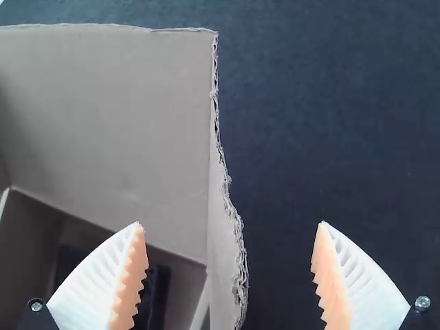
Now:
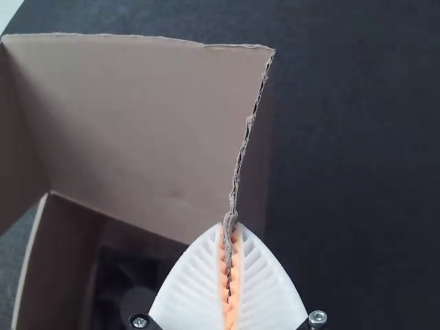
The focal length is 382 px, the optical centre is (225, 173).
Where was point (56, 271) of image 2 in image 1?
[16, 268]
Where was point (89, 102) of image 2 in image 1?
[45, 94]
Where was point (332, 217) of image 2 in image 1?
[289, 219]
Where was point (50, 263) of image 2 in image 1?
[10, 259]
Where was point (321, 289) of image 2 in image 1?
[278, 291]
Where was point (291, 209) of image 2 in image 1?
[248, 210]
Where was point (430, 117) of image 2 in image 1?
[393, 120]
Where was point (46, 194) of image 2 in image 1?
[7, 189]
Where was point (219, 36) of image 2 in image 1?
hidden
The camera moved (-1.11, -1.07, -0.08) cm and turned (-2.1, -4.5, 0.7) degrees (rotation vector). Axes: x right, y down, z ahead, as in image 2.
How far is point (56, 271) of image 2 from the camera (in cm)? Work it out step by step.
In image 1: (16, 268)
Lens distortion: too large to triangulate
Depth by eye ≈ 27.7 cm
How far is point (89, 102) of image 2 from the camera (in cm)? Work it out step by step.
In image 1: (45, 94)
Lens distortion: too large to triangulate
Depth by eye ≈ 18.2 cm
